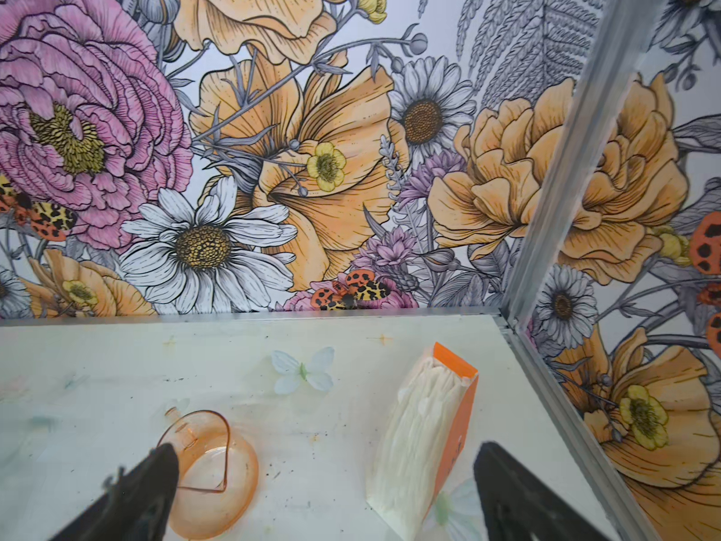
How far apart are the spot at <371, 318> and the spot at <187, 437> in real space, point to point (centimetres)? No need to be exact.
About 34 cm
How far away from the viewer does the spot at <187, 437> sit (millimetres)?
About 341 mm
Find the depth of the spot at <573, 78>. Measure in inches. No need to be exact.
About 17 in
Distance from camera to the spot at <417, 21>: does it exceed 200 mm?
Yep
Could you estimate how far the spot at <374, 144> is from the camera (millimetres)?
About 450 mm
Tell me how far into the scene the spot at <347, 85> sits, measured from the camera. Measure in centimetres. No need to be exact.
About 41 cm
